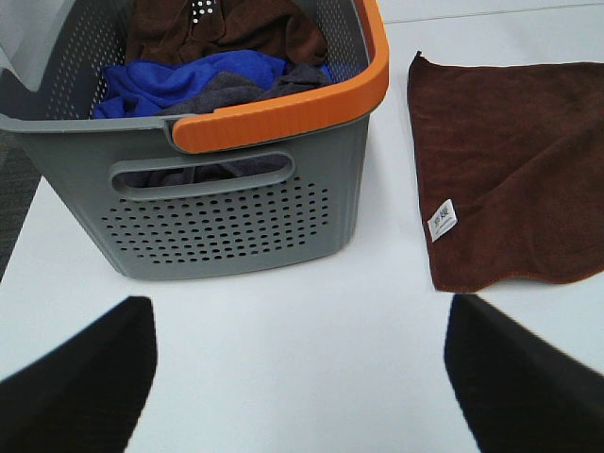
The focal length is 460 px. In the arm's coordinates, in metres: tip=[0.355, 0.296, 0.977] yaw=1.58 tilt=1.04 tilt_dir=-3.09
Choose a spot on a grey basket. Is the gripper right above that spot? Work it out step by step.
Grey basket: pixel (293, 214)
Where the gripper would land: below the image
Offset right in the image: about -0.014 m
Offset up in the image: about 0.169 m
Image right, in the arm's axes = (cos(yaw), sin(yaw)) = (cos(1.58), sin(1.58)) = (-0.009, 1.000)
Image up, in the arm's axes = (-sin(yaw), cos(yaw)) = (-1.000, -0.009)
Move = offset right * image right + offset up * image up = -0.014 * (-0.009, 1.000) + 0.169 * (-1.000, -0.009) = (-0.169, -0.016) m
Target = tip + move = (0.355, 0.296) + (-0.169, -0.016) = (0.186, 0.280) m
Distance to move = sqrt((-0.169)^2 + (-0.016)^2) = 0.170 m
Lined up (within 0.02 m)? 0.170 >= 0.02, so no
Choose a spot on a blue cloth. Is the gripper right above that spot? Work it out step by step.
Blue cloth: pixel (142, 87)
Where the gripper would land: below the image
Offset right in the image: about -0.166 m
Offset up in the image: about 0.333 m
Image right, in the arm's axes = (cos(yaw), sin(yaw)) = (cos(1.58), sin(1.58)) = (-0.009, 1.000)
Image up, in the arm's axes = (-sin(yaw), cos(yaw)) = (-1.000, -0.009)
Move = offset right * image right + offset up * image up = -0.166 * (-0.009, 1.000) + 0.333 * (-1.000, -0.009) = (-0.332, -0.169) m
Target = tip + move = (0.355, 0.296) + (-0.332, -0.169) = (0.023, 0.127) m
Distance to move = sqrt((-0.332)^2 + (-0.169)^2) = 0.373 m
Lined up (within 0.02 m)? 0.373 >= 0.02, so no
